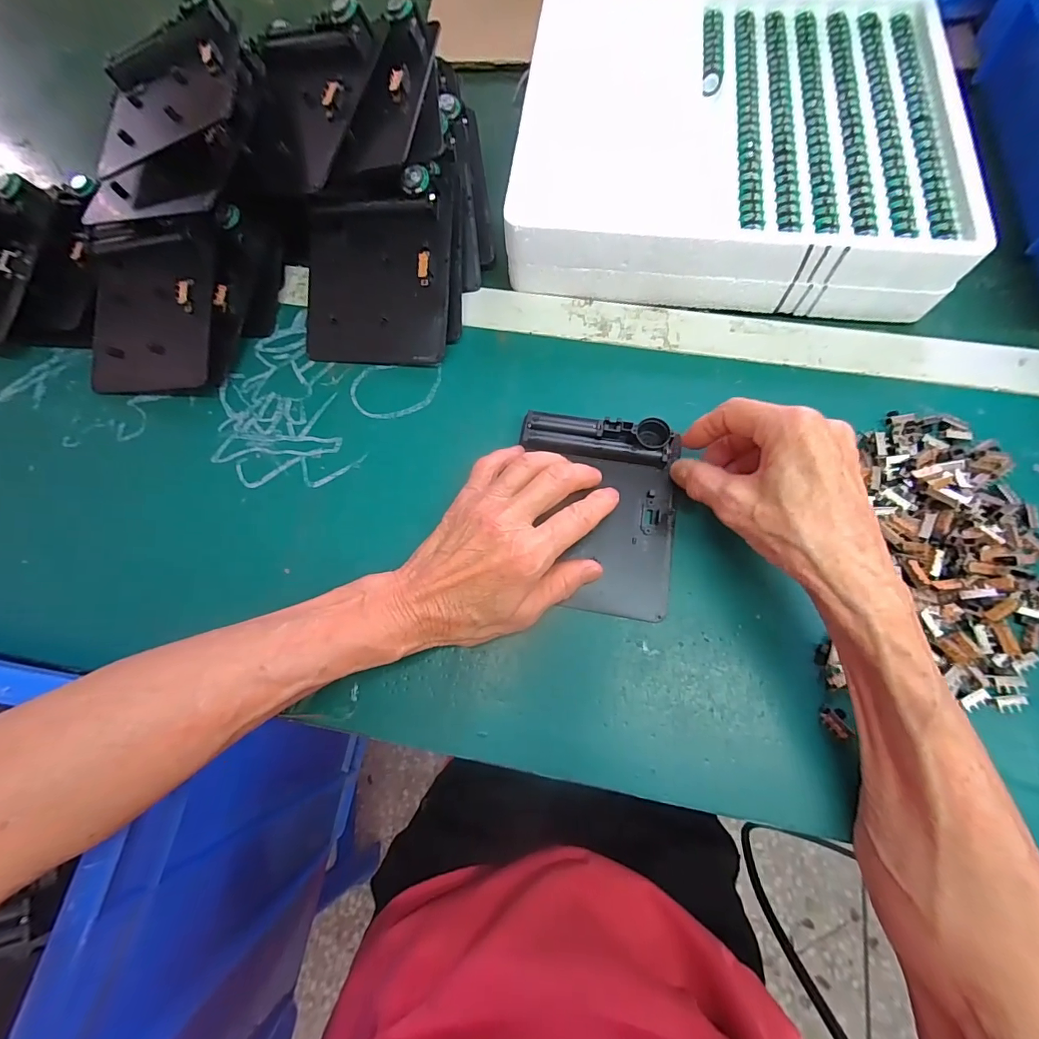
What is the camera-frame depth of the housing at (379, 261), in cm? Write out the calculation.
Edge pixels: (435, 179), (435, 364)
Real span parallel to the image plane ≈ 13.7 cm
Apparent span = 364 - 179 = 185 px
Focal length ≈ 450 px
Depth = focal length × real span / apparent span = 450 × 13.7 / 185 = 33.3 cm
